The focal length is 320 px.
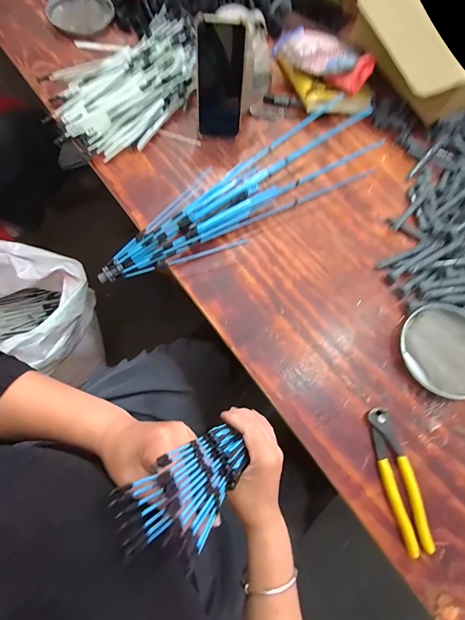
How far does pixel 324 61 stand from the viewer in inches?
23.34

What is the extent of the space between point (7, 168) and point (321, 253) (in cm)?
72.4

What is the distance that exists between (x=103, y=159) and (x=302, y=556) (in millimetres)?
1223

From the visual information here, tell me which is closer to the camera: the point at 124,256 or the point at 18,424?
the point at 18,424

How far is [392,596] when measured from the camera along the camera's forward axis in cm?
88.2

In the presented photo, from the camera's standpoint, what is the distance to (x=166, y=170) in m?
0.536

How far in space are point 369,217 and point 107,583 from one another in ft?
1.900

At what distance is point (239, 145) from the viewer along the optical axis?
0.589 meters

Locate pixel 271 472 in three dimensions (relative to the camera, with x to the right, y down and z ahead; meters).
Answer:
(0.041, 0.172, 0.334)

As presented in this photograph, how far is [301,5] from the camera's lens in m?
0.687

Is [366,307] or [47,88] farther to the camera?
[47,88]

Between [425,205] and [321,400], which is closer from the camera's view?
[321,400]

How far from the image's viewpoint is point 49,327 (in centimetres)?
69.9

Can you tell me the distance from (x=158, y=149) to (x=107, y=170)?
9.7cm

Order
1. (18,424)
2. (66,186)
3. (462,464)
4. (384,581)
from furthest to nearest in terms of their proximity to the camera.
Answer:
(66,186) > (384,581) > (462,464) > (18,424)

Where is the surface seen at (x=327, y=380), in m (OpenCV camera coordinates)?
(0.135, 0.100, 0.450)

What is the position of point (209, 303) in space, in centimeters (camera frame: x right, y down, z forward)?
(-3.4, -0.9, 47.0)

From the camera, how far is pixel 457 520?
394 mm

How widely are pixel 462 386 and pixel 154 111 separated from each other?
65.7 cm

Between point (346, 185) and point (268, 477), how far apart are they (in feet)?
1.606

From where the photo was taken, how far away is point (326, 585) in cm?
96.1

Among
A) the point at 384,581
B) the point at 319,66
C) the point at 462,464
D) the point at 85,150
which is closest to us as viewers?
the point at 462,464

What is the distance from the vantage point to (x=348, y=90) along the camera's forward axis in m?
0.581
